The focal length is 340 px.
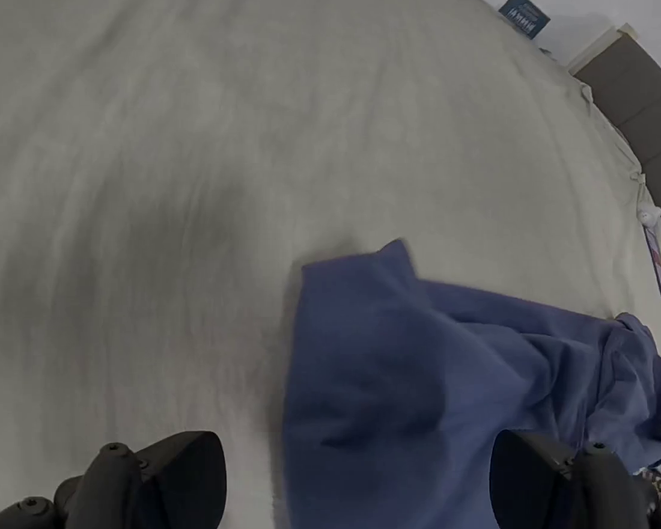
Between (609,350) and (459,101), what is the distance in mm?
277

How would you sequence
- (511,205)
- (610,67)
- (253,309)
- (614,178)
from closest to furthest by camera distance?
(253,309)
(511,205)
(614,178)
(610,67)

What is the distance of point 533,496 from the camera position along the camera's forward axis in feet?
0.216

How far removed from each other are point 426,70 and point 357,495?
13.89 inches

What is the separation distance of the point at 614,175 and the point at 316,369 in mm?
768

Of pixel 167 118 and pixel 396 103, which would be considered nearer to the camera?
pixel 167 118

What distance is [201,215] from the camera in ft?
0.479

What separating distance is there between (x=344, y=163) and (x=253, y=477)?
16.8 cm

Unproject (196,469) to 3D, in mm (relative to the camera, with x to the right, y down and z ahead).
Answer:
(-39, 58, 81)

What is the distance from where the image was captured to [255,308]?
5.56 inches

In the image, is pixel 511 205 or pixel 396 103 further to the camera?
pixel 511 205

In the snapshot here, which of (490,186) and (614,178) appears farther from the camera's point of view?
(614,178)

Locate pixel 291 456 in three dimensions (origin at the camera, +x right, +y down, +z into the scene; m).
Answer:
(-0.017, 0.077, 0.122)

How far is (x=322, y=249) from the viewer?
167mm

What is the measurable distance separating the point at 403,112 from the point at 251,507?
268 mm

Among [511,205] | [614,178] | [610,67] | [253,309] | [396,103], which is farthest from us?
[610,67]

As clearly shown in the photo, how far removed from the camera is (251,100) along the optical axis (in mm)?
185

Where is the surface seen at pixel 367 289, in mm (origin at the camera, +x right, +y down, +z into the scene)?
(17, 12, 156)

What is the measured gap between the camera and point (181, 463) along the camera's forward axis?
0.074 metres

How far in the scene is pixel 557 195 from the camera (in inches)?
13.23

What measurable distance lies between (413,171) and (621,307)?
35.1 centimetres

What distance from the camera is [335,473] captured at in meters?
0.123

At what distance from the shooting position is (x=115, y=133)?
0.141 metres
